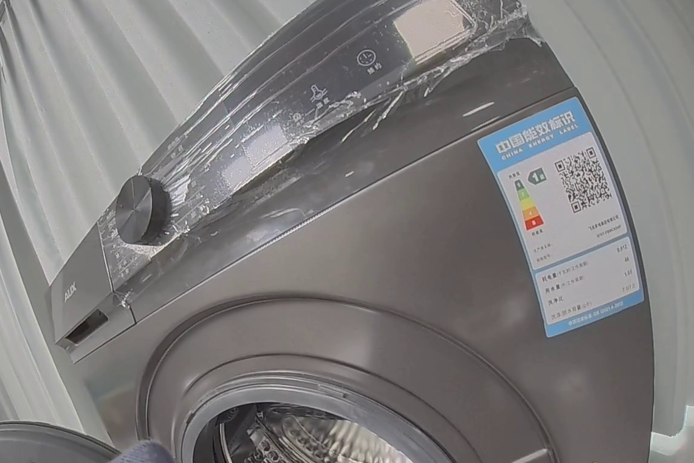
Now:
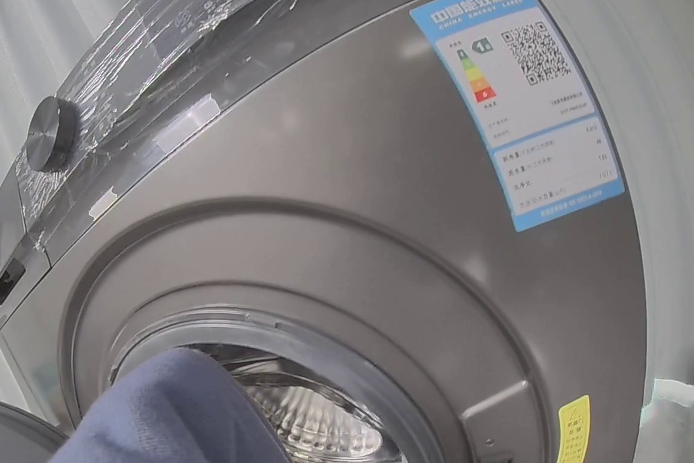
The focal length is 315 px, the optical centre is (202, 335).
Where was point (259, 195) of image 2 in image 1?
[335, 292]
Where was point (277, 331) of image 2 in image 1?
[341, 399]
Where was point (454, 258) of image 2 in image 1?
[492, 354]
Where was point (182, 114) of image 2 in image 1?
[271, 215]
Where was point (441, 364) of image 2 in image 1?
[476, 432]
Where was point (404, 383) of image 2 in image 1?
[445, 445]
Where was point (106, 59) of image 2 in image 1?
[194, 148]
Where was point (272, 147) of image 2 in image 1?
[348, 254]
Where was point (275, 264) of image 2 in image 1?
[344, 346]
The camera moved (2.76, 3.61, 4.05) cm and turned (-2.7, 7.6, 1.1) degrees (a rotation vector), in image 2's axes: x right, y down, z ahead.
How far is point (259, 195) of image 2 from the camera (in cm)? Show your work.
Match in image 1: (335, 292)
Lens distortion: too large to triangulate
Depth ≈ 15.8 cm
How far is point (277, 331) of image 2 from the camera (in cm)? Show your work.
Match in image 1: (341, 399)
Lens distortion: too large to triangulate
Depth ≈ 18.7 cm
